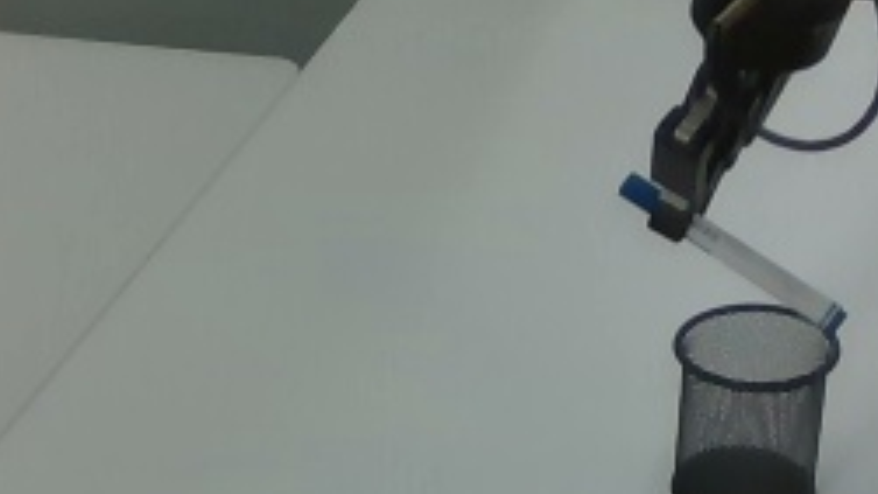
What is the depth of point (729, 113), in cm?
109.4
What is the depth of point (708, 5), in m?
1.068
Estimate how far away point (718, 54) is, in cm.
107.3
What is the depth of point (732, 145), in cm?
111.7
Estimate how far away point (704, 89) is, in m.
1.087
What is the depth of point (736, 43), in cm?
106.3
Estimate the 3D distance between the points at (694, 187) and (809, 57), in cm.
8.9
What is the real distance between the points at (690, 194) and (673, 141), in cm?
4.6
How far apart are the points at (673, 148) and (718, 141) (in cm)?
5.0
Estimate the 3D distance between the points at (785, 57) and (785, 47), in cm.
0.7
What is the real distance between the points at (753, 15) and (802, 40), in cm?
2.9
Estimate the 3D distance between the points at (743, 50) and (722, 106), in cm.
3.1
